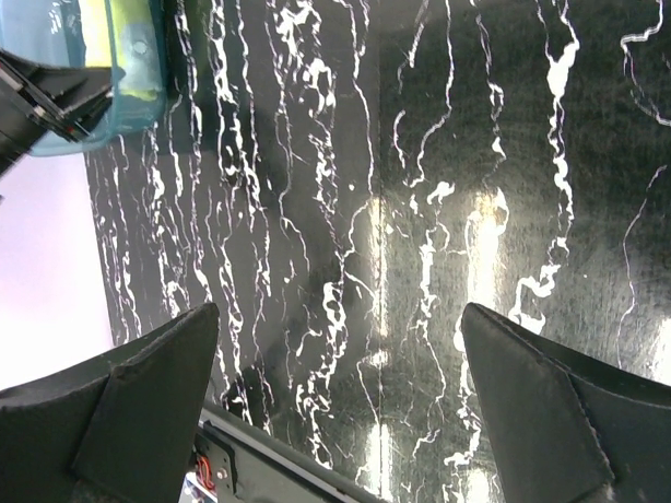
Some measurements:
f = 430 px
spatial distance the basin located at (132, 115) to pixel (129, 221) = 20 centimeters
camera distance difference pixel (56, 131) vs pixel (573, 344) = 20 centimeters
lens-to-pixel (514, 19) distance = 25 centimeters
depth to the basin located at (132, 115) = 48 centimeters
